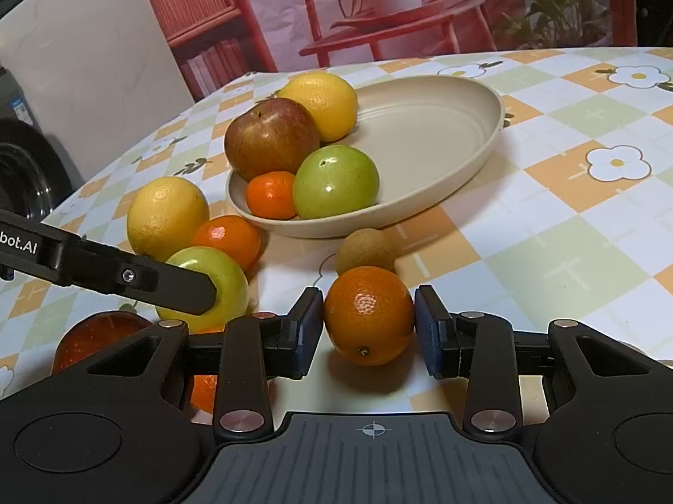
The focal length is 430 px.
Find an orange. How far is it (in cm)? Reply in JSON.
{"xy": [367, 303], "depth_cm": 13.3}
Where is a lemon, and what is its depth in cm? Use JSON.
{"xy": [326, 94], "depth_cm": 31.9}
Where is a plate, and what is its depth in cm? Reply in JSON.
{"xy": [427, 133], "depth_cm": 30.5}
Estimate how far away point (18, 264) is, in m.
0.110
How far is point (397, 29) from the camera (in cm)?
94.9
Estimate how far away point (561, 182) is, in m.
0.221
